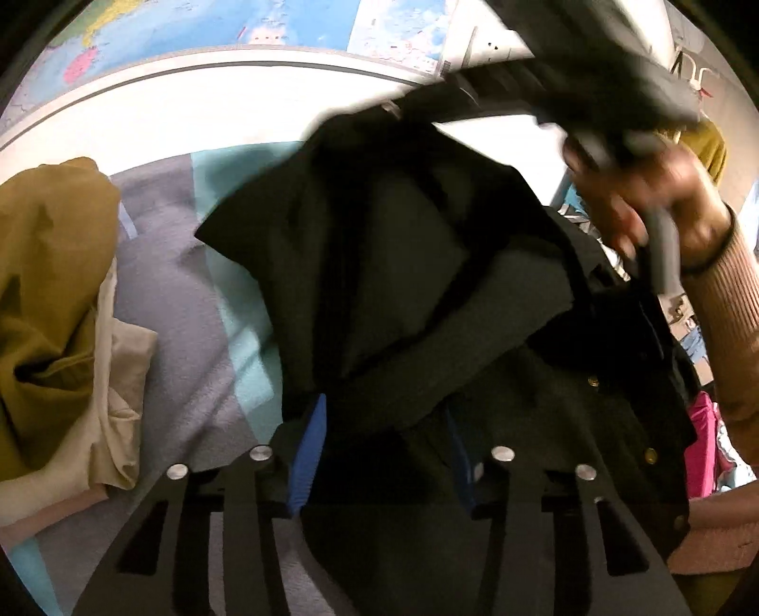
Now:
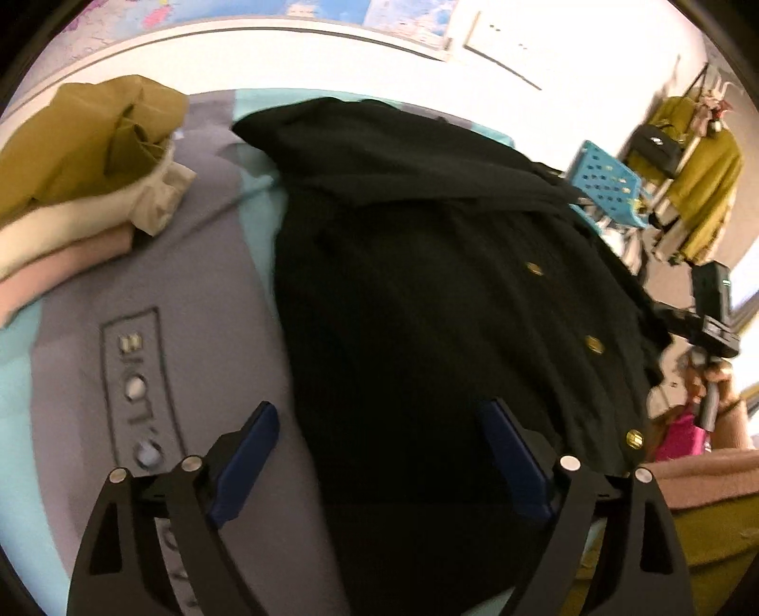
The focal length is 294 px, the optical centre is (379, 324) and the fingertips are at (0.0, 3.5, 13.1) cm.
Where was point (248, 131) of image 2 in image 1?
[215, 241]
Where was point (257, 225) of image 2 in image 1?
[264, 420]
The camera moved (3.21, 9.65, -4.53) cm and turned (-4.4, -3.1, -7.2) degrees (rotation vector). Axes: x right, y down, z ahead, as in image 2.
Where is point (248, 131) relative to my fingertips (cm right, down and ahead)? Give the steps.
Match in image 1: (215, 241)
Lens distortion: too large to triangulate
Depth: about 19.5 cm
Right of the camera: about -11.3 cm
Down from the camera: about -16.8 cm
Offset = (right, down, depth) - fingertips = (-11.3, -16.8, 19.5) - (0.0, 3.5, 13.1) = (-11.3, -20.3, 6.4) cm
Is that point where the fingertips would close? no
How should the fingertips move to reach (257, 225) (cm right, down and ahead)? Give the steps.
Match in image 1: (264, 420)
Lens distortion: too large to triangulate
Depth: about 18.0 cm
Right of the camera: about -8.3 cm
Down from the camera: about -6.8 cm
Offset = (right, down, depth) - fingertips = (-8.3, -6.8, 18.0) - (0.0, 3.5, 13.1) = (-8.3, -10.3, 4.9) cm
Is that point where the fingertips would close? no
